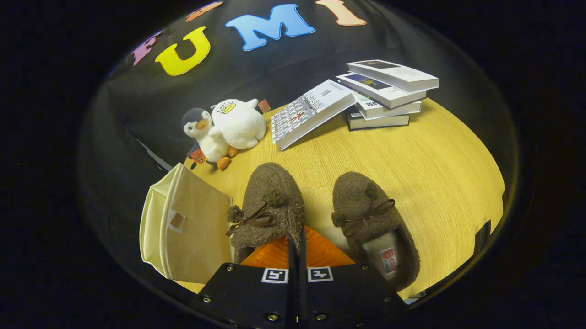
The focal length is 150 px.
Is the wooden table at (412, 183) further away from the camera than the beige fabric storage box at (183, 228)? Return a boolean.
true
What depth does the camera see the plush penguin at (203, 135) at in centimeters?
38.5
What is the Euclidean distance between the plush duck at (238, 121) and the point at (270, 255) in centimeters?
41.1
How far is the plush penguin at (203, 135) to the point at (239, 74) in centimeters?
39.0
What distance is the plush duck at (238, 121) from the camera at in centimeters?
39.2
Has the point at (371, 121) got more than 20 cm of space between it and the camera? Return a boolean.
true
Depth to the point at (284, 89), please. Measure in centimeters.
60.3
Can you measure the beige fabric storage box at (183, 228) to the wooden table at (412, 183) in centimeters?
41.3
